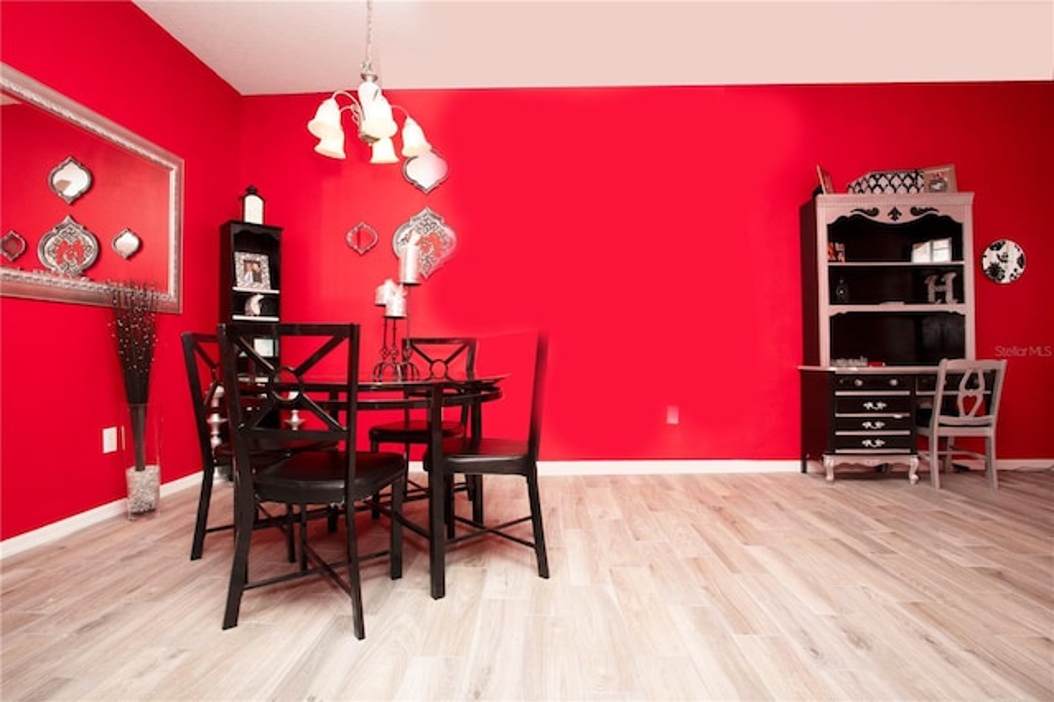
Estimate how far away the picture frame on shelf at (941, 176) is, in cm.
358.4
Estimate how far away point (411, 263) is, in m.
2.017
